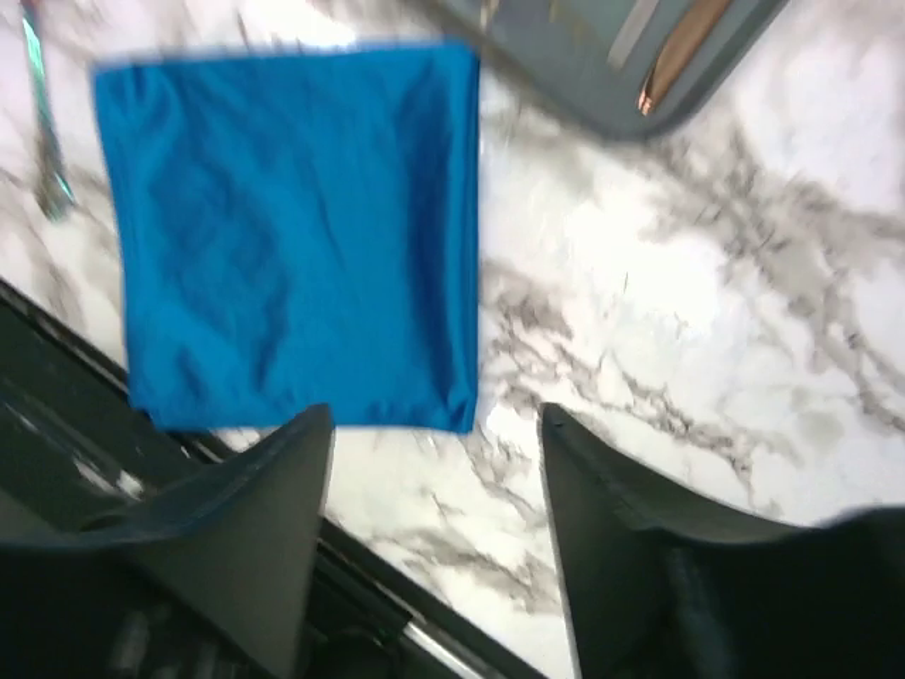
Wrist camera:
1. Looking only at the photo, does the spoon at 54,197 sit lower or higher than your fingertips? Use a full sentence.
In the photo, the spoon at 54,197 appears higher than the fingertips.
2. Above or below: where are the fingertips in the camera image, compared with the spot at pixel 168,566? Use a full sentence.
In the camera image, the fingertips are above the spot at pixel 168,566.
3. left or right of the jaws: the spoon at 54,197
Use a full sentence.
In this image, the spoon at 54,197 sits on the gripper's left.
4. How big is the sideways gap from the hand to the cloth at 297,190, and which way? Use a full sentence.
The lateral move that lines the hand up with the cloth at 297,190 is 9.4 cm to the left.
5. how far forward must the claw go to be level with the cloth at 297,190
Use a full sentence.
Along the tool axis, the cloth at 297,190 sits beyond the tool tip by 22.2 cm.
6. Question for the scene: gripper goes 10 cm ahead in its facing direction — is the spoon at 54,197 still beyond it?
Yep.
